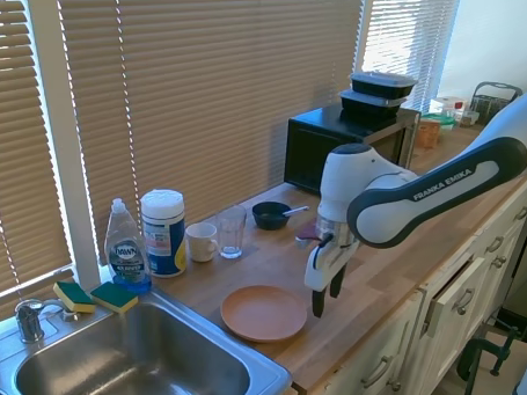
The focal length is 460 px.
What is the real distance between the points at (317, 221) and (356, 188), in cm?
10.4
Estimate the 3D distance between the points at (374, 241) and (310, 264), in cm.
14.6
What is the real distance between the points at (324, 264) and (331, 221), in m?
0.081
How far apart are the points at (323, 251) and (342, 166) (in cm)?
15.8
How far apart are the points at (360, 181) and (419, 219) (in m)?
0.141
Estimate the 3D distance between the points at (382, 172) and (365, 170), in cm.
2.9
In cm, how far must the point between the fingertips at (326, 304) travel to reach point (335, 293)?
4.0
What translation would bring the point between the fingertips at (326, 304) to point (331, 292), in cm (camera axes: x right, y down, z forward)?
2.0, -2.2, 2.7
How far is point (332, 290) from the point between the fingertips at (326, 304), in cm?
4.1
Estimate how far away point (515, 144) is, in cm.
62.1
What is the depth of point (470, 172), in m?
0.647
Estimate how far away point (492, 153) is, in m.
0.631
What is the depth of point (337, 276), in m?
0.996
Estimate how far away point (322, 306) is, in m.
0.942
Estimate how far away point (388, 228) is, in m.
0.717
